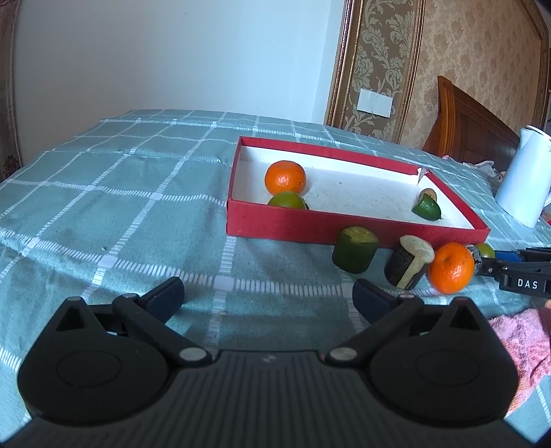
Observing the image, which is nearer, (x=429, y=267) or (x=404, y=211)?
(x=429, y=267)

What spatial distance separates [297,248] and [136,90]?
2.755 ft

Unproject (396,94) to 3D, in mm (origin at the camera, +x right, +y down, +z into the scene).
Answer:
(534, -515, 889)

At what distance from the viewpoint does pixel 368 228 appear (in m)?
0.209

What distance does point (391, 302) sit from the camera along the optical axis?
9.8 centimetres

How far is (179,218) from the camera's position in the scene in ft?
0.733

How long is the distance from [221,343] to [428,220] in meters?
0.296

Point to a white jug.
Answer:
[525, 175]

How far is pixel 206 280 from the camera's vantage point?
16.8 centimetres

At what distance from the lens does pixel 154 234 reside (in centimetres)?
20.0

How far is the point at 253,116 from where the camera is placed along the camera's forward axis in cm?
65.5

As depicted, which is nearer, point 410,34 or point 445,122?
point 410,34

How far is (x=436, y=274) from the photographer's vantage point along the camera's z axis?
0.179 m

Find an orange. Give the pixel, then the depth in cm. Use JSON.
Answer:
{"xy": [450, 272], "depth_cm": 16.7}

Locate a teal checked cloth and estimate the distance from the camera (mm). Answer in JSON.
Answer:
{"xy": [120, 206], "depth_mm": 224}

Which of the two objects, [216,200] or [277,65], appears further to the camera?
[277,65]

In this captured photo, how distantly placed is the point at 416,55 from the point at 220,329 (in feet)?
3.987

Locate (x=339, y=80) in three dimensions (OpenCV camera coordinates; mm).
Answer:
(251, -486, 792)

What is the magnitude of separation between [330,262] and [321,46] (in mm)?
917

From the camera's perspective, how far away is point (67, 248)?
6.38 inches
